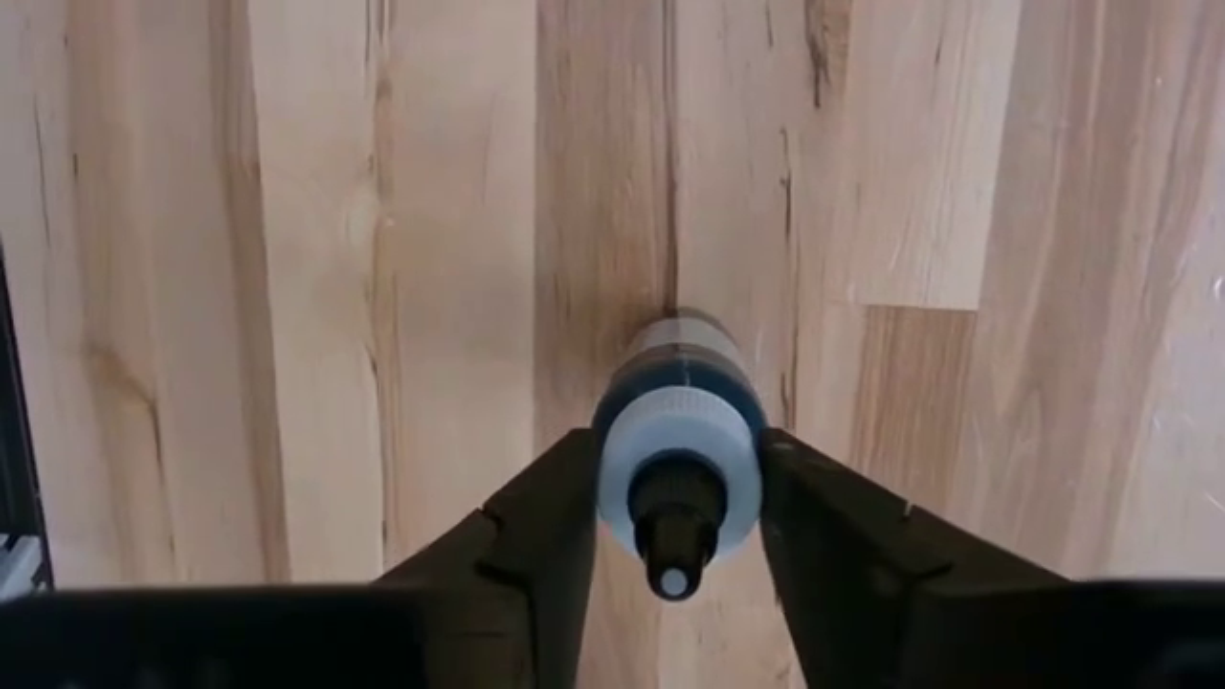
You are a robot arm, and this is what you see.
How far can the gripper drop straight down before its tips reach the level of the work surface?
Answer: roughly 8 cm
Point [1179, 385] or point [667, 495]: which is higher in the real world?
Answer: point [667, 495]
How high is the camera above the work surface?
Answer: roughly 19 cm
